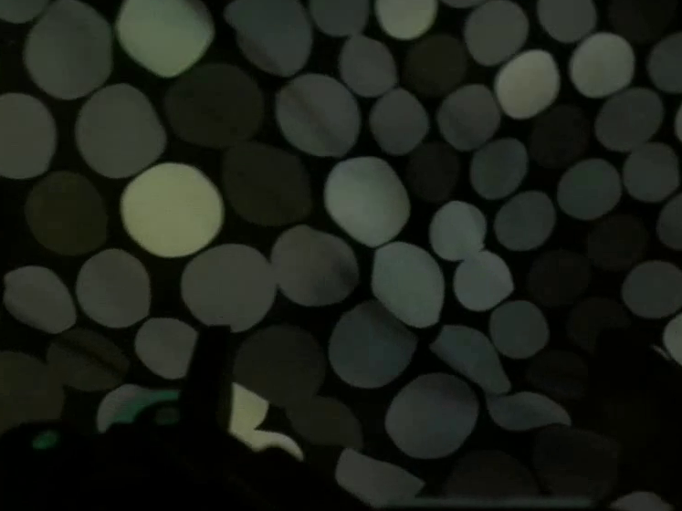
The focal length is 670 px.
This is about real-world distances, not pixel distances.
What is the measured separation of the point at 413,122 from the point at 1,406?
250 millimetres

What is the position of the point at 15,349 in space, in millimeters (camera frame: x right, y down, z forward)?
(-166, 48, 327)

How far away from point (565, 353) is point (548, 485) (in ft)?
0.212

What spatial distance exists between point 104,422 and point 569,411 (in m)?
0.232

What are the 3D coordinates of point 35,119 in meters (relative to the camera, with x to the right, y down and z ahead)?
(-0.146, -0.065, 0.311)

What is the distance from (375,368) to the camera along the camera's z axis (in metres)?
0.319

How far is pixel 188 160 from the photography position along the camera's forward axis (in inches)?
12.14

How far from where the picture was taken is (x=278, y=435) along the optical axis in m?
0.331

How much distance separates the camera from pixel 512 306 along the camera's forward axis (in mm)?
330

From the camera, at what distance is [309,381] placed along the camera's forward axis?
317 millimetres

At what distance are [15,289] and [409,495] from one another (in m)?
0.221

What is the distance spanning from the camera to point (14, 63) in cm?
31.0

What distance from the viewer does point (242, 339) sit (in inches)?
12.34

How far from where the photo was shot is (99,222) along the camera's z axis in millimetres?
316

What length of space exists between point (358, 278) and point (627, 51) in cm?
15.8

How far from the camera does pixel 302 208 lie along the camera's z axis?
1.019 feet

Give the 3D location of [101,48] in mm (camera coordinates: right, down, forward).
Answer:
(-111, -96, 305)

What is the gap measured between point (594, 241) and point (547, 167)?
42mm
